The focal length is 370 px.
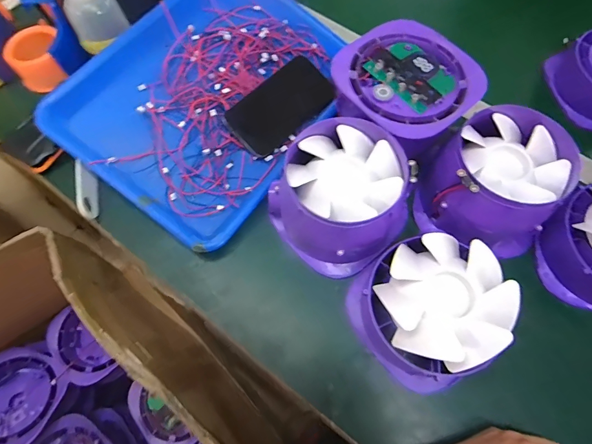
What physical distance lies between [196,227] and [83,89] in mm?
206

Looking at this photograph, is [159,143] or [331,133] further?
[159,143]

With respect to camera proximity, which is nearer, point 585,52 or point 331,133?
point 331,133

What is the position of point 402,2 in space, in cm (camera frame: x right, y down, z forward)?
(27.5, -56.5, 93.9)

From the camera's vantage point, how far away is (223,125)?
17.02 inches

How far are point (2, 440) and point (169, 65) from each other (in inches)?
23.21

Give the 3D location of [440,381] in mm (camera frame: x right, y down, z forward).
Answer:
(124, 137, 314)

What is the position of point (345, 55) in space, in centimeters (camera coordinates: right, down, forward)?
(5.4, -18.2, 39.8)

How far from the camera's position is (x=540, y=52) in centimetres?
81.9

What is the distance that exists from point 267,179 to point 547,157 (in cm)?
29.1

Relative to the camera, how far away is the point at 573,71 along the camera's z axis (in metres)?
0.472

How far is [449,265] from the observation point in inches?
12.75

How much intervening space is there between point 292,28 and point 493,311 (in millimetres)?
422

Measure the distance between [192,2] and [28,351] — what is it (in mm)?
592

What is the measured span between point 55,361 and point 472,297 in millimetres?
636

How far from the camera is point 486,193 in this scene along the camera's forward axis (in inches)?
13.17

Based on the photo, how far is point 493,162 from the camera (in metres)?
0.364

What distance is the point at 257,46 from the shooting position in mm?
474

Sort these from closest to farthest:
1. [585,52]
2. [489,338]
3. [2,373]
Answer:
[489,338]
[585,52]
[2,373]

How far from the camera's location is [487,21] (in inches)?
33.41

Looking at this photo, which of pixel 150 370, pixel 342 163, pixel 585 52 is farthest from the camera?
pixel 585 52

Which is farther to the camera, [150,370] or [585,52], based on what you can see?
[585,52]

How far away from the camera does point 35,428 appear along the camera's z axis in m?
0.562
